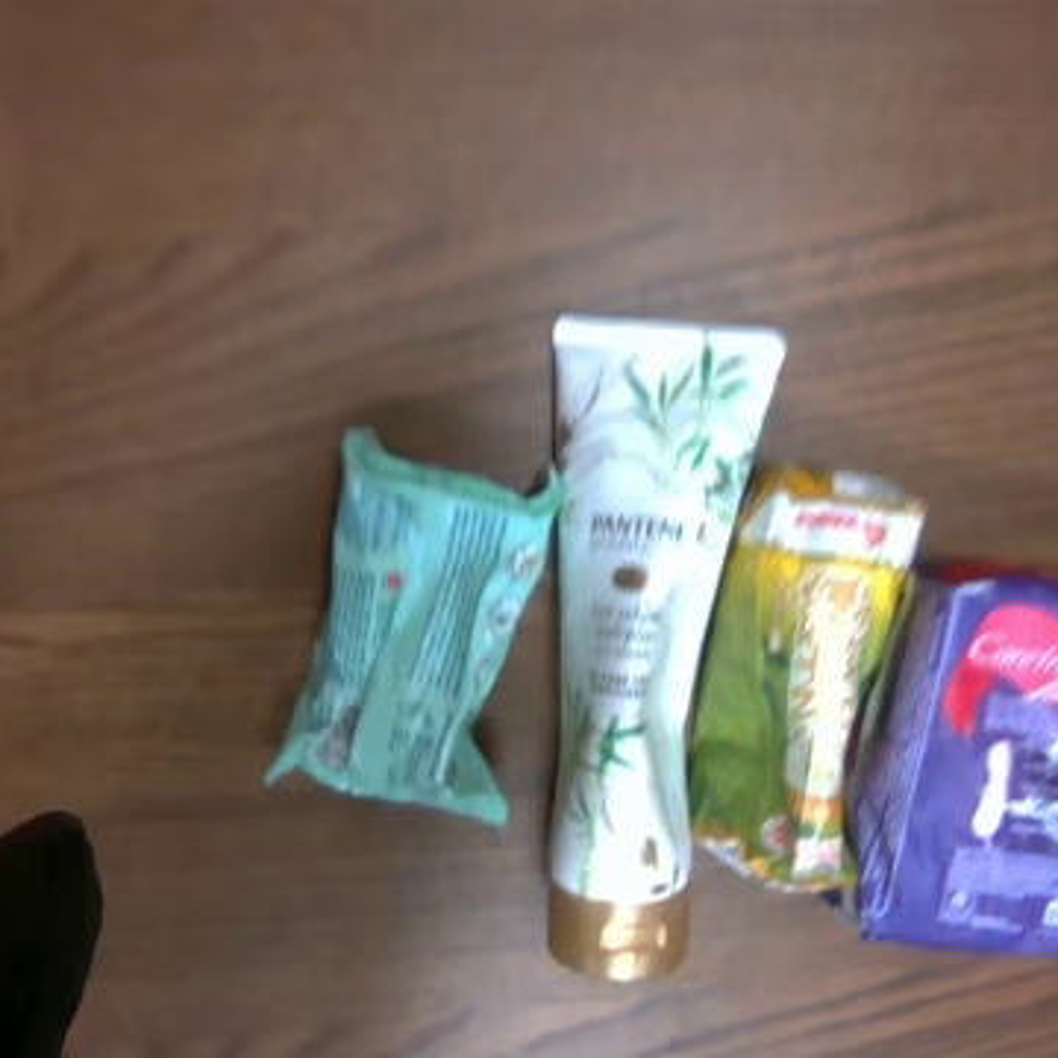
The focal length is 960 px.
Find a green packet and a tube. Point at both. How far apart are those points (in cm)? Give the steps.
Green packet: at (442, 539), depth ≈ 30.3 cm
Tube: at (665, 383), depth ≈ 31.2 cm
Difference across the image ≈ 8.8 cm
Depth difference = 31.2 - 30.3 = 0.9 cm
Total distance = √(difference across the image² + depth difference²) = √(8.8² + 0.9²) = 8.8 cm
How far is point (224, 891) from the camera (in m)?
0.34
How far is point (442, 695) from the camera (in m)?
0.30
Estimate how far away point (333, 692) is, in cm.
31.3
